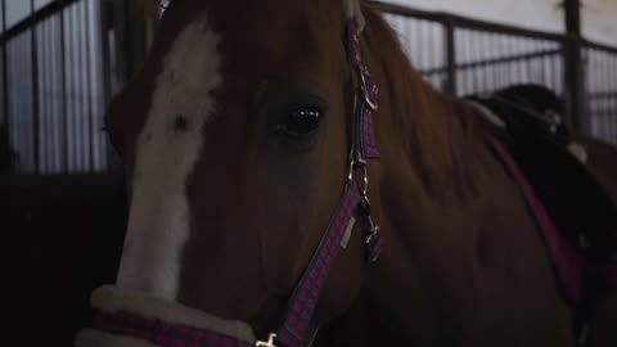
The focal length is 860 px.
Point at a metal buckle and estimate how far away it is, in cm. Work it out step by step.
Pixel: (365, 89)
Endpoints: (361, 67), (373, 111)
Size in pixels = sqrt((373 - 361)**2 + (111 - 67)**2) = 46 px
Real size ~ 5.0 cm
Distance from the camera = focal length * real size / size in pixels = 860 * 5.0 / 46 = 93.5 cm
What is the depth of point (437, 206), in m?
1.094
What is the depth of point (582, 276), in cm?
123.7
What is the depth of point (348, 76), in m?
0.944
